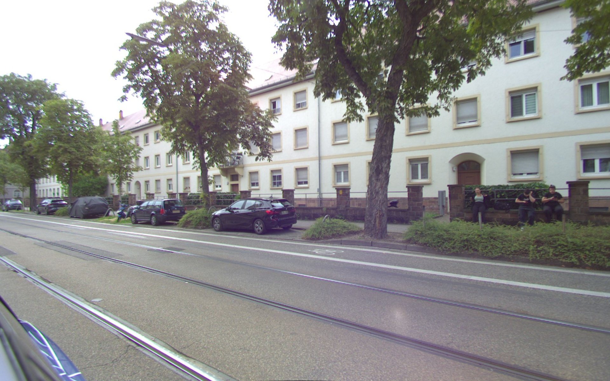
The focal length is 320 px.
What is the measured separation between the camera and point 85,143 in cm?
2892

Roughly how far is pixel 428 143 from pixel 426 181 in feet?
7.31

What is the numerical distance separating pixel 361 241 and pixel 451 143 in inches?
444

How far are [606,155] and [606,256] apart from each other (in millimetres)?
11551

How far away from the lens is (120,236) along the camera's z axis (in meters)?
13.5

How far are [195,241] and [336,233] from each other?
5078 millimetres

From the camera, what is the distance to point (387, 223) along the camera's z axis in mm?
9886

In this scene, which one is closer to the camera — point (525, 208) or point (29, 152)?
point (525, 208)

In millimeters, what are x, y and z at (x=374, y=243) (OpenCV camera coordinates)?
(2128, 1525, 9113)

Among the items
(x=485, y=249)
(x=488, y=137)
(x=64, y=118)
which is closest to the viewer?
(x=485, y=249)

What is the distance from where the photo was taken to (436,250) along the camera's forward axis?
26.6 feet

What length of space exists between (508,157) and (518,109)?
7.94ft

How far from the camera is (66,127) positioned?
27.6m

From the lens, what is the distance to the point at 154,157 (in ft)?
129

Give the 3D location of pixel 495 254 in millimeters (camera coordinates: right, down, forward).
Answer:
(4520, 1457, 7330)

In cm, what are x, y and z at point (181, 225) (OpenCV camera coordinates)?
(-607, 178, 1618)

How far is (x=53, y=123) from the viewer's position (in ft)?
91.1

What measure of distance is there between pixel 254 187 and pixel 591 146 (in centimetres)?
2256

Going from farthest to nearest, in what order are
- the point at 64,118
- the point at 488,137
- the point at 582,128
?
the point at 64,118
the point at 488,137
the point at 582,128

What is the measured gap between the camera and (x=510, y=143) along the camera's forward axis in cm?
1632

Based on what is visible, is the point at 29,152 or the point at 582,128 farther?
the point at 29,152

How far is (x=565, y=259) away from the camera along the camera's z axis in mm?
6563

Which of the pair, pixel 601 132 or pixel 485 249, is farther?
pixel 601 132
